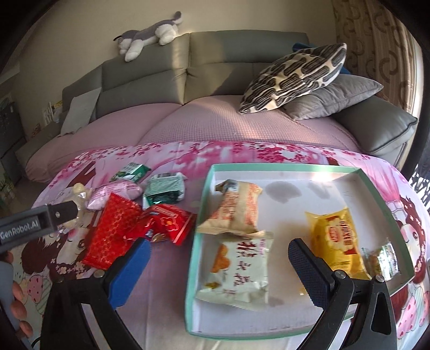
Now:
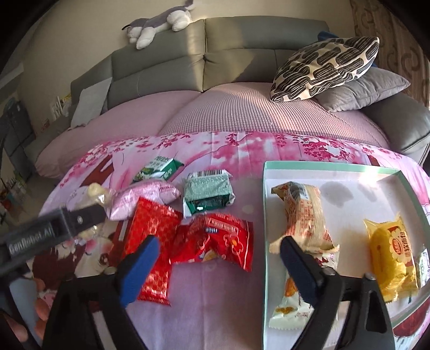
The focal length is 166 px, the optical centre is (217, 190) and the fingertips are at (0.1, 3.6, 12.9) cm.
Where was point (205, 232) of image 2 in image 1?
[150, 215]
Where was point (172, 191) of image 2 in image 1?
[137, 188]
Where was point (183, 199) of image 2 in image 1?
[144, 194]
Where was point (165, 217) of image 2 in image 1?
[129, 208]
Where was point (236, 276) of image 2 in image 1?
[180, 256]
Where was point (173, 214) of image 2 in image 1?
[136, 207]
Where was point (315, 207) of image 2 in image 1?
[241, 197]
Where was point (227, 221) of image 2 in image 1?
[170, 209]
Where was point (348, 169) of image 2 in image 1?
[296, 169]
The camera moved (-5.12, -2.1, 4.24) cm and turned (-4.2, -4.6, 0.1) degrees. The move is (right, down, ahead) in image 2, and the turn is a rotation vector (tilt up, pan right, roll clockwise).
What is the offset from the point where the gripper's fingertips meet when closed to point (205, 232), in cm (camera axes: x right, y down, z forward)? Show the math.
Same point in image 1: (150, 215)
Lens distortion: too large to triangulate
Depth ~ 13.8 cm
Right of the camera = (x - centre x) * depth / focal length = (205 - 217) * 13.8 / 166 = -1.0 cm
Down from the camera = (y - centre y) * depth / focal length = (232 - 190) * 13.8 / 166 = 3.5 cm
From the fingertips = (right, down, depth) - fingertips = (-1.0, 3.5, 13.8) - (0.1, 3.6, 12.9) = (-1.1, -0.1, 0.9) cm
Would closing now pinch that exact spot? maybe
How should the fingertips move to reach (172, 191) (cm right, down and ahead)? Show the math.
Same point in image 1: (137, 188)
Lens distortion: too large to triangulate
Depth ~ 20.8 cm
Right of the camera ~ -5.8 cm
Down from the camera ~ 0.1 cm
From the fingertips = (right, down, depth) - fingertips = (-5.8, 0.1, 20.8) - (0.1, 3.6, 12.9) = (-5.9, -3.5, 7.9) cm
Would closing now pinch that exact spot? no
